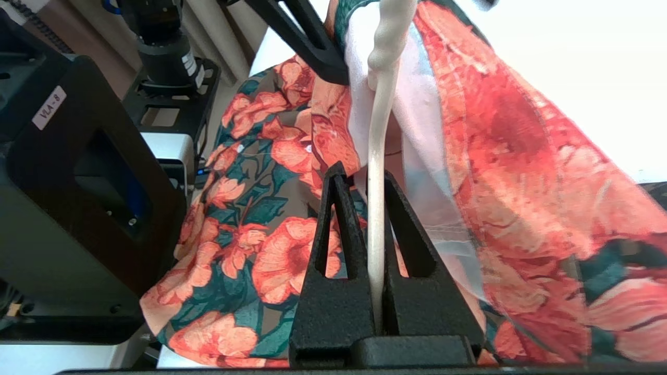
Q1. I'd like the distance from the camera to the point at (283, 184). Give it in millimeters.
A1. 388

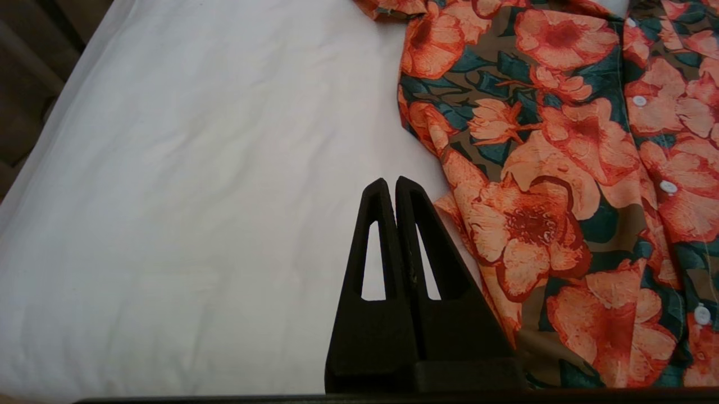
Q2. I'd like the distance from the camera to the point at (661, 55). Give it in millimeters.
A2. 373

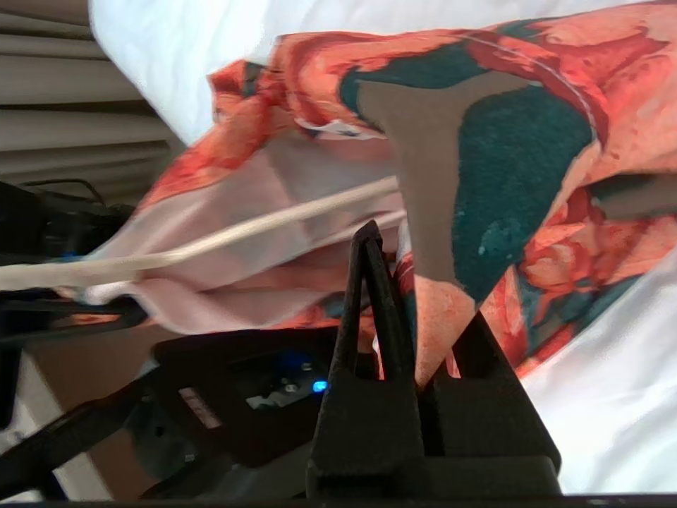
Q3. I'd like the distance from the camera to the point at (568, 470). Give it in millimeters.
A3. 352

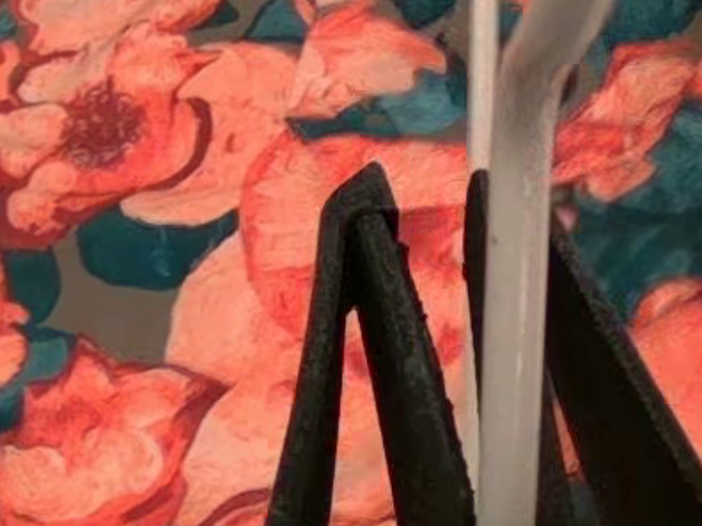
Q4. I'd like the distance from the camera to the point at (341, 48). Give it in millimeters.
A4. 387

